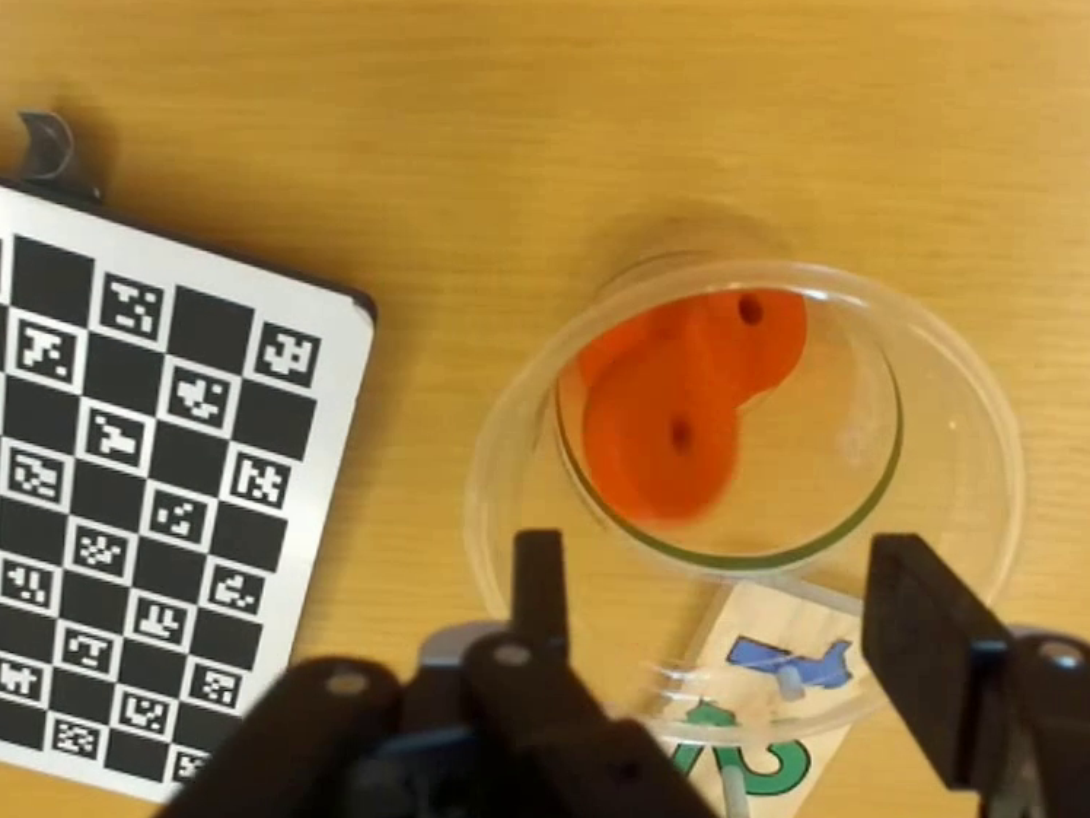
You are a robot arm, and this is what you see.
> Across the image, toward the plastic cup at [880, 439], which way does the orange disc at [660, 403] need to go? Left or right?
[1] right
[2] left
1
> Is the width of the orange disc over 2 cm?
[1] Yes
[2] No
1
